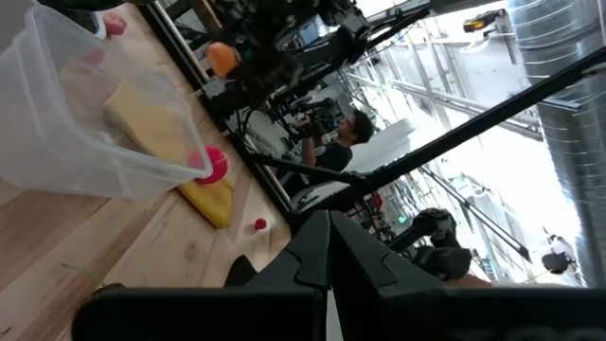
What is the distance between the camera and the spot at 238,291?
3.5 cm
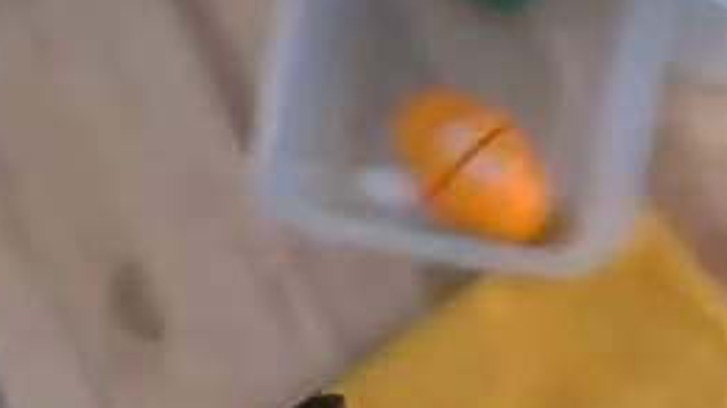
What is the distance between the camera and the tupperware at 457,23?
38.2 cm
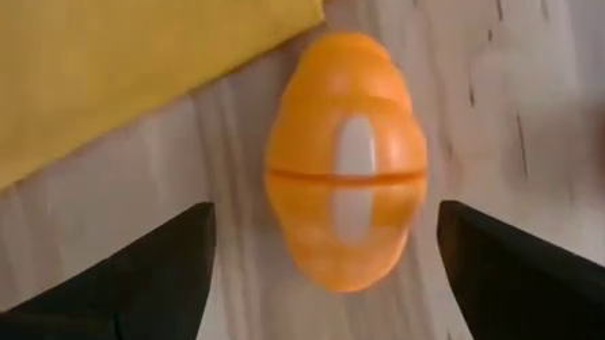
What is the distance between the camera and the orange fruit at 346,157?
10.4 cm
